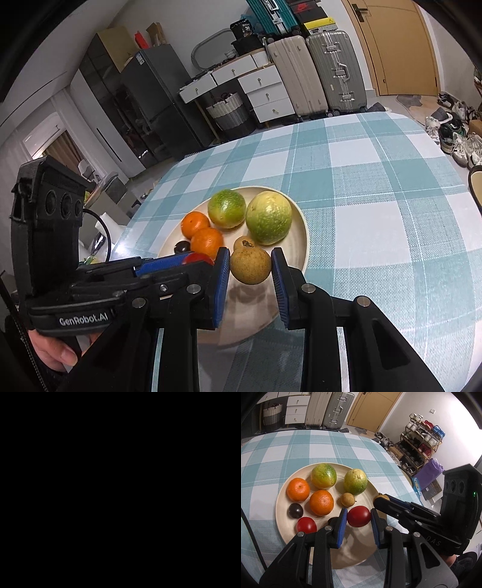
- the brown round fruit at [250, 265]/the tablecloth at [376, 211] farther from lens: tablecloth
- the spot at pixel [237, 235]/the spot at pixel [302, 60] farther from lens: spot at pixel [302, 60]
- the spot at pixel [403, 148]/the spot at pixel [356, 288] farther from lens: spot at pixel [403, 148]
- the spot at pixel [342, 220]/the spot at pixel [272, 320] farther from lens: spot at pixel [342, 220]
- Euclidean the brown round fruit at [250, 265]–the spot at pixel [249, 176] (centimeters): 23
- true distance the spot at pixel [403, 148] to the tablecloth at [376, 211] (centimeters): 15
- spatial distance the spot at pixel [237, 235] to the spot at pixel [356, 288] (centimeters): 15
